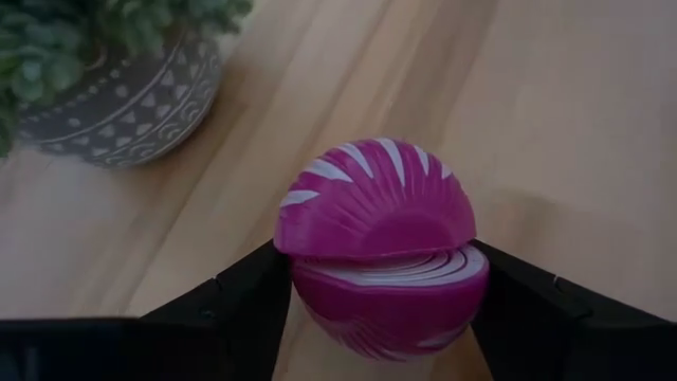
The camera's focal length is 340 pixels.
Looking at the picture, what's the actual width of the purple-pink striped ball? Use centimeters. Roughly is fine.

Edge to edge, the purple-pink striped ball spans 5 cm.

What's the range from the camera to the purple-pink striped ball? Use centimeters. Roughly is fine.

The depth of the purple-pink striped ball is 8 cm.

